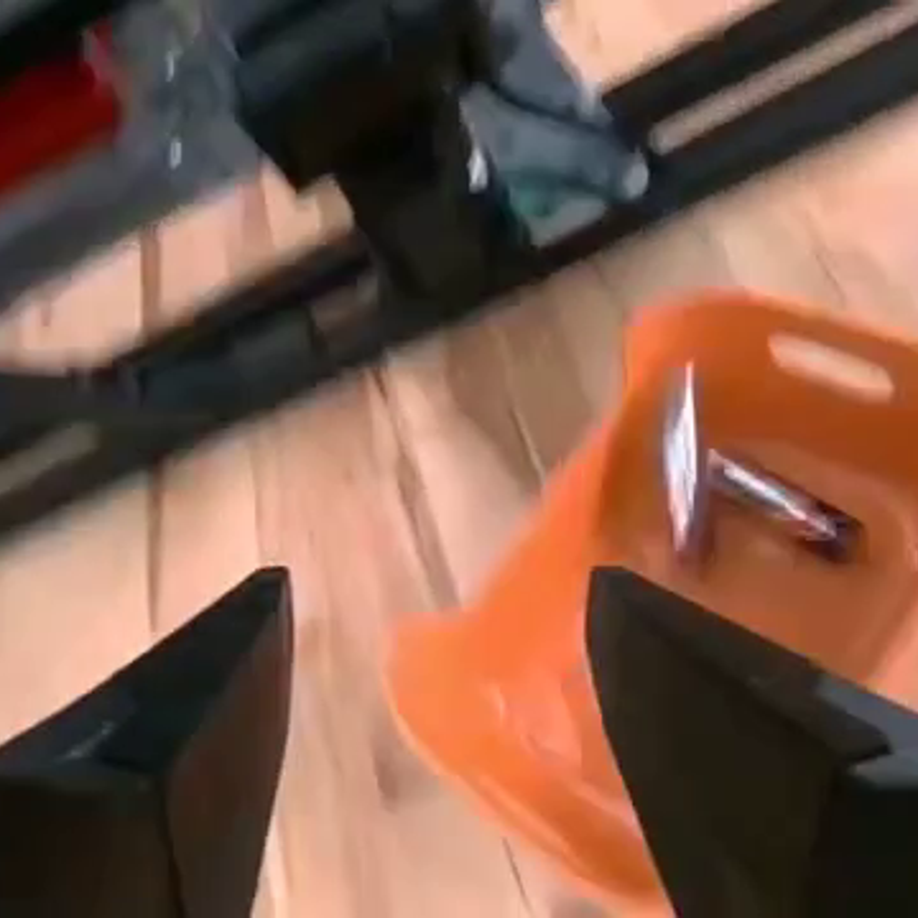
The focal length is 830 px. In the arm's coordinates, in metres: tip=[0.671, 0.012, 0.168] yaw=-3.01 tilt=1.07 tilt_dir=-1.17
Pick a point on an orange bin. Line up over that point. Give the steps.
Orange bin: pixel (847, 409)
Where the gripper would land: (672, 853)
Gap right in the picture ≈ 0.079 m
Gap up in the picture ≈ 0.111 m
Picture right, in the arm's axes = (cos(yaw), sin(yaw)) = (cos(-3.01), sin(-3.01)) = (-0.991, -0.131)
Picture up, in the arm's axes = (-sin(yaw), cos(yaw)) = (0.131, -0.991)
Move = gap right × picture right + gap up × picture up = 0.079 × (-0.991, -0.131) + 0.111 × (0.131, -0.991) = (-0.064, -0.120) m
Target = tip + move = (0.671, 0.012) + (-0.064, -0.120) = (0.607, -0.108) m
Length of the move = √((-0.064)² + (-0.120)²) = 0.136 m
Lined up to begin with (within 0.02 m)? 0.136 ≥ 0.02, so no
